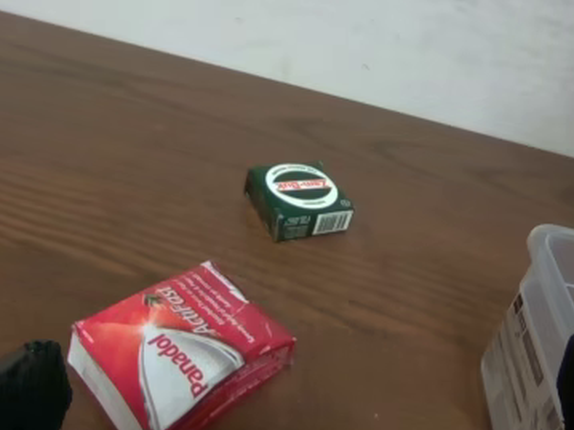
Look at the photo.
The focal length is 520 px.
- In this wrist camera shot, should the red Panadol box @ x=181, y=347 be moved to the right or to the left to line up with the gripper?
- Right
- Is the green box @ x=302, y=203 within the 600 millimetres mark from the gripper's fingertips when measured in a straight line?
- Yes
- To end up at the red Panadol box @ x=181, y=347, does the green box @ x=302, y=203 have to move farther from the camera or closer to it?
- Closer
